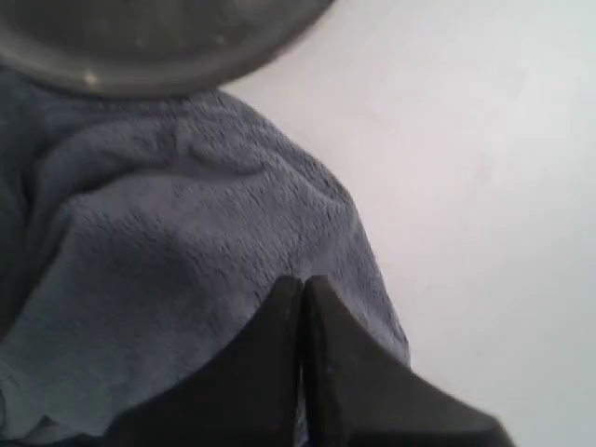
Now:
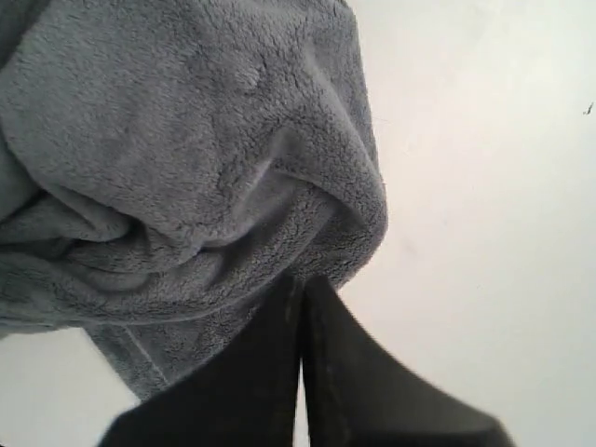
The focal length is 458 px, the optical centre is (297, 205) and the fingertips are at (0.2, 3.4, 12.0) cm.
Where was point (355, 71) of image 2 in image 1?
[358, 247]
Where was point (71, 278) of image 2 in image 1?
out of view
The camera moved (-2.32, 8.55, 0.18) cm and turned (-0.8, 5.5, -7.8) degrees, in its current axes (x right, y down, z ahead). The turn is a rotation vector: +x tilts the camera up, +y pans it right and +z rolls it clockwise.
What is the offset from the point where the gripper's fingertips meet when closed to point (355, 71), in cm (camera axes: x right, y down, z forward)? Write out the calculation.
Same point in image 1: (358, 247)
Lens distortion: small
With the camera's turn undone = (358, 247) rotated by (0.8, -5.5, 7.8) degrees = (308, 245)
Parallax in y = 245 - 71 = 174 px
Pixels from centre = 245 - 205 = 40 px
Depth = (focal length × move down - pixels from centre × move ahead) / parallax = (458 × 8.55 - 40 × 0.18) / 174 = (3915.9 - 7.2) / 174 = 3908.7 / 174 = 22.5 cm
Right of the camera = (x - centre x) × depth / focal length = (355 - 297) × 22.5 / 458 = 2.8 cm
Down from the camera = (y - centre y) × depth / focal length = (71 - 205) × 22.5 / 458 = -6.6 cm
From the fingertips = (right, down, depth) - fingertips = (2.8, -6.6, 22.5) - (0.2, 3.4, 12.0) = (2.6, -10.0, 10.5) cm
Would closing now pinch that exact spot? no
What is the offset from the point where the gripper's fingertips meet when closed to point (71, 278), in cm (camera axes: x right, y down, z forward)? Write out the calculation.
Same point in image 1: out of view, so can't triangulate
Depth by eye ≈ 22.5 cm
Right of the camera = (x - centre x) × depth / focal length = (71 - 297) × 22.5 / 458 = -11.1 cm
Down from the camera = (y - centre y) × depth / focal length = (278 - 205) × 22.5 / 458 = 3.6 cm
From the fingertips = (right, down, depth) - fingertips = (-11.1, 3.6, 22.5) - (0.2, 3.4, 12.0) = (-11.3, 0.2, 10.5) cm
Would closing now pinch that exact spot? no
